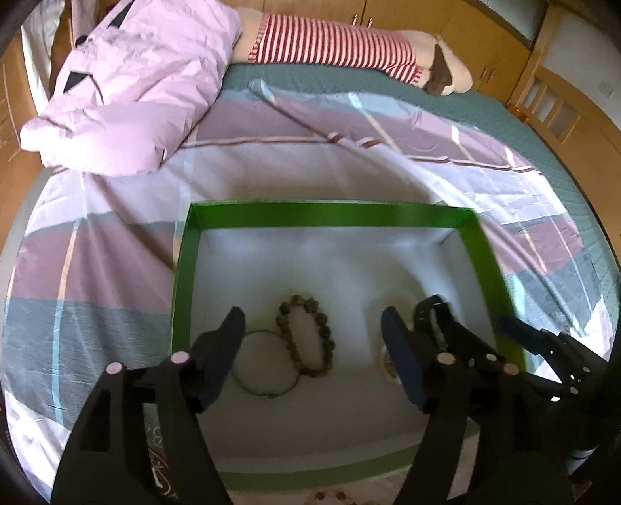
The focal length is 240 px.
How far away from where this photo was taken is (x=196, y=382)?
2.61 inches

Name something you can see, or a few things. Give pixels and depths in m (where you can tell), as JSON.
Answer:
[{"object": "green-rimmed box", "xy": [329, 215], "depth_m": 0.204}, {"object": "thin dark ring bangle", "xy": [265, 364]}, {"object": "brown bead bracelet", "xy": [306, 335]}, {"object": "crumpled pink duvet", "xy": [130, 86]}, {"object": "striped plush toy", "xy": [336, 46], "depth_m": 0.537}]

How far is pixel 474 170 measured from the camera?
1.286 feet

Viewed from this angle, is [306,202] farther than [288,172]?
No

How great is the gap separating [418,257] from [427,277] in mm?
26

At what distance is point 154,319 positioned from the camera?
0.190m

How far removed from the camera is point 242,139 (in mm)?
338

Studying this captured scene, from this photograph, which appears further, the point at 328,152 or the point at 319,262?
the point at 328,152

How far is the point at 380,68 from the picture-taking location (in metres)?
0.611

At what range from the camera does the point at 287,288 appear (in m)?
0.225

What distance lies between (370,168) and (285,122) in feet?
0.549

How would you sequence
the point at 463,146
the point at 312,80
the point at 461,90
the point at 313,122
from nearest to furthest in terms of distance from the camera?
the point at 313,122 → the point at 463,146 → the point at 312,80 → the point at 461,90

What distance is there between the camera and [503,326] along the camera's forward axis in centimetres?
15.7

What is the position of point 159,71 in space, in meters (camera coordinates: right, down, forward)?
(-0.244, -0.287, 0.252)

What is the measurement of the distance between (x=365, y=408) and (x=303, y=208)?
0.588 feet

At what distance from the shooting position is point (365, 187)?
31.2 cm

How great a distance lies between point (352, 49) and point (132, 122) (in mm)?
663

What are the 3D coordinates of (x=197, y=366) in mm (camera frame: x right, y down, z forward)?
(-39, 40, 71)
